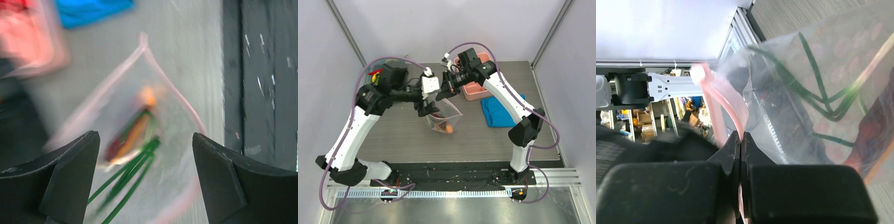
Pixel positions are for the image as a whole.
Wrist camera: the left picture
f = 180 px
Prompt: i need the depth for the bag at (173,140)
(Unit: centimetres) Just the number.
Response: 42.8

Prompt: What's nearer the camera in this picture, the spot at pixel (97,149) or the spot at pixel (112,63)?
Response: spot at pixel (97,149)

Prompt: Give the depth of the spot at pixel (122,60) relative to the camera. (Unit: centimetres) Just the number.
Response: 43.4

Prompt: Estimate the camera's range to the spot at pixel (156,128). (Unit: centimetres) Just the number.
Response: 42.9

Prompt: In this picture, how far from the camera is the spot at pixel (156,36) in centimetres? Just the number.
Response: 41.4

